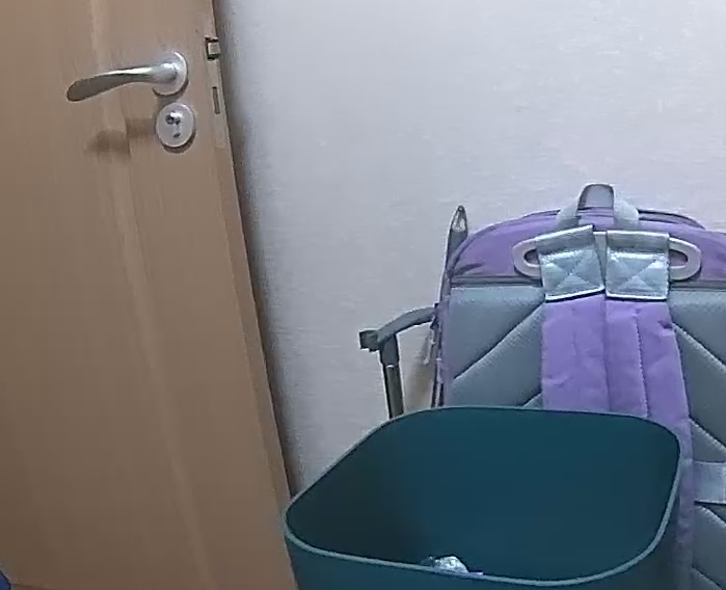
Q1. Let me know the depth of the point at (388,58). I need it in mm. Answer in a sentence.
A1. Along the camera's viewing axis, the point at (388,58) is 837 millimeters out.

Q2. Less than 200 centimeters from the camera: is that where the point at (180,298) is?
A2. Yep

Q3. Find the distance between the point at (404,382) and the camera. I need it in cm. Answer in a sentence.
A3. The estimated depth of the point at (404,382) from the camera is 89.2 centimeters.

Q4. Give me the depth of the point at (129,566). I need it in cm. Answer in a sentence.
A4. The z-distance from the camera to the point at (129,566) is 109.4 centimeters.

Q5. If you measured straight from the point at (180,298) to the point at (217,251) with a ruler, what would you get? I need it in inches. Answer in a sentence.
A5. The 3D distance between the point at (180,298) and the point at (217,251) comes to 3.3 inches.

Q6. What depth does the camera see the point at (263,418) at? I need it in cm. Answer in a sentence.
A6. In this image, the depth of the point at (263,418) is roughly 94.9 centimeters.

